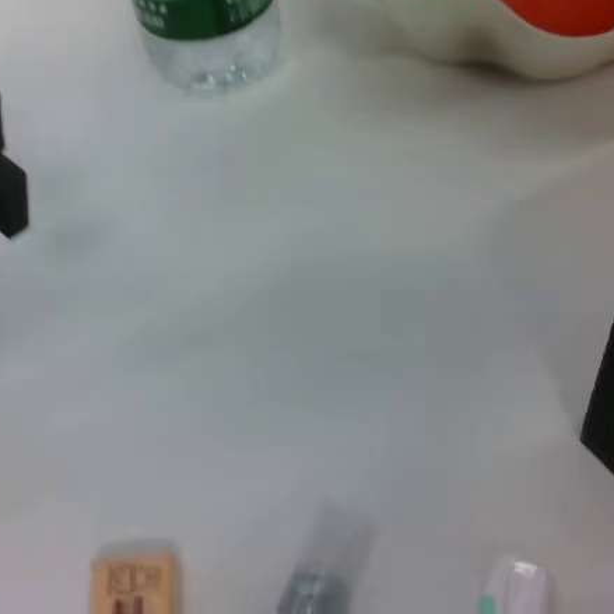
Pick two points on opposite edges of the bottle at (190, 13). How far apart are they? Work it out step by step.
Real span: about 5.5 cm
Opposite edges: (138, 21), (274, 1)
Span in pixels = sqrt((274 - 138)^2 + (21 - 1)^2) = 137 px
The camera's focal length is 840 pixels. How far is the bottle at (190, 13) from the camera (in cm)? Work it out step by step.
Distance from the camera = focal length * real span / span in pixels = 840 * 5.5 / 137 = 33.7 cm
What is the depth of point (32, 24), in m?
0.41
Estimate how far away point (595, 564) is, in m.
0.21
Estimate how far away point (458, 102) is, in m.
0.33
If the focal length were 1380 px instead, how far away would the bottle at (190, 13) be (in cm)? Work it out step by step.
Distance from the camera = focal length * real span / span in pixels = 1380 * 5.5 / 137 = 55.4 cm
